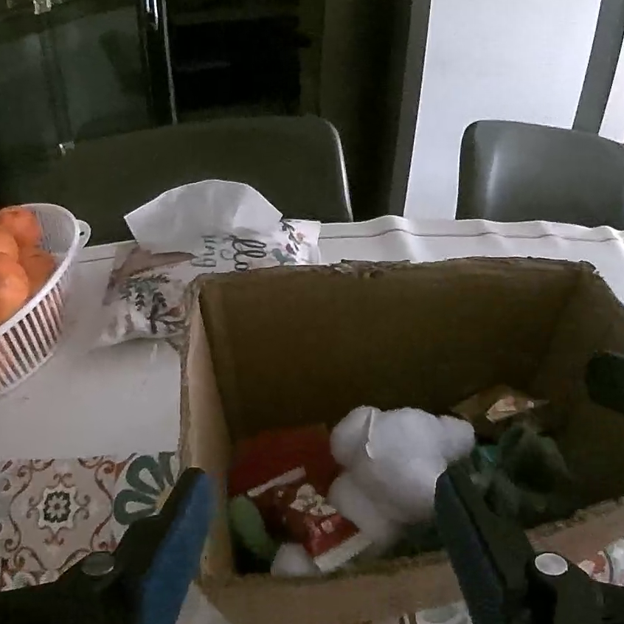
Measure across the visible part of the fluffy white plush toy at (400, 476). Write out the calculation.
Actual span ≈ 6.6 cm
Opposite edges: (398, 539), (403, 407)
Apparent span = √((403 - 398)² + (539 - 407)²) = 132 px
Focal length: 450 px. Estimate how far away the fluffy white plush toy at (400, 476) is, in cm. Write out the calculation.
Distance from the camera = focal length · actual span / apparent span = 450 · 6.6 / 132 = 22.5 cm
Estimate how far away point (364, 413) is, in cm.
21.9
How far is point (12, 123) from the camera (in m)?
1.06
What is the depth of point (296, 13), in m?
1.10
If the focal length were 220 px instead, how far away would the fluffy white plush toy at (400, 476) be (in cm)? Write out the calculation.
Distance from the camera = focal length · actual span / apparent span = 220 · 6.6 / 132 = 11.0 cm
